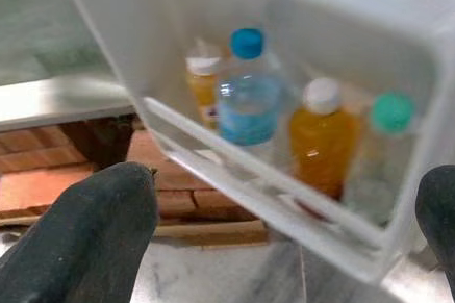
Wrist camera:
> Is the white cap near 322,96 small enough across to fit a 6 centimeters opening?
yes
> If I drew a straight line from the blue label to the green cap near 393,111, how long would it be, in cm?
15.2 centimeters
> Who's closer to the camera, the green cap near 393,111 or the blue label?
the green cap
